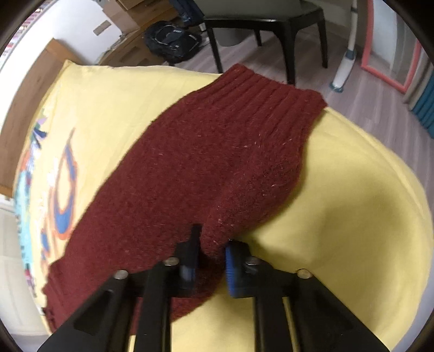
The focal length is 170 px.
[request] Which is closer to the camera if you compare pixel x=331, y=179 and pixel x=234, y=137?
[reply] It's pixel x=331, y=179.
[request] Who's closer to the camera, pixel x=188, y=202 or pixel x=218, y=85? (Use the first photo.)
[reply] Pixel x=188, y=202 sits closer.
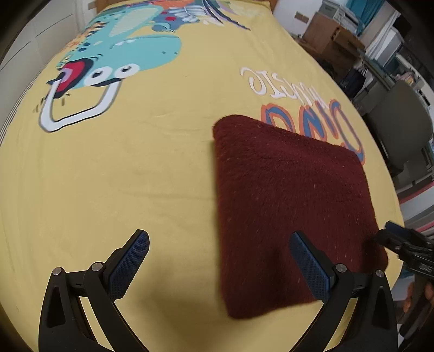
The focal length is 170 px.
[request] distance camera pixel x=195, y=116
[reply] The camera is 26.6 centimetres from pixel x=195, y=116.
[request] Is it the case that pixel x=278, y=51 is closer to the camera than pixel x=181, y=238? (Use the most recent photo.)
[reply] nope
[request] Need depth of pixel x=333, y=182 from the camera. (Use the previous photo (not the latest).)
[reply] The camera is 10.0 centimetres from pixel x=333, y=182.
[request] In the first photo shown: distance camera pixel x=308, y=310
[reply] 4.3 centimetres from the camera.
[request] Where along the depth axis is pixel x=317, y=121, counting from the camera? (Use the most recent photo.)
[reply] Depth: 33.0 centimetres.
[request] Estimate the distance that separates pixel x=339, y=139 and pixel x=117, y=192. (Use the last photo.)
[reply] About 47.3 centimetres.
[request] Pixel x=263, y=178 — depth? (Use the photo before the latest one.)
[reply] I'd estimate 10.8 centimetres.
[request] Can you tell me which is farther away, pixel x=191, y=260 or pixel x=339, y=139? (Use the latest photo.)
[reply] Looks like pixel x=339, y=139.
